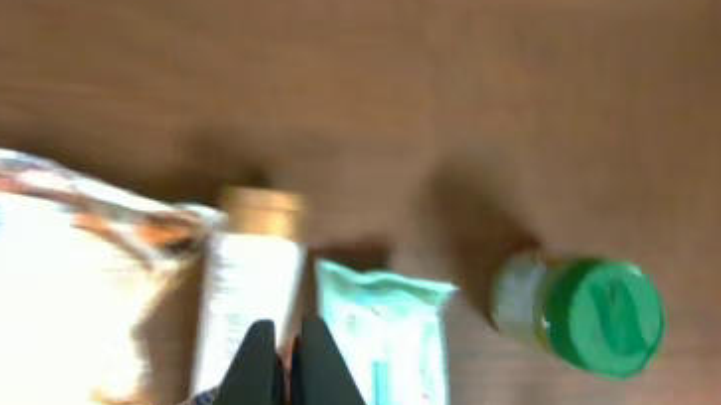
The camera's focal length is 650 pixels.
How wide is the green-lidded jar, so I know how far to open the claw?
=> approx. 6.1 cm
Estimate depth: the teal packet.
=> approx. 38.0 cm
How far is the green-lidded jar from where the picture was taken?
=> approx. 36.1 cm
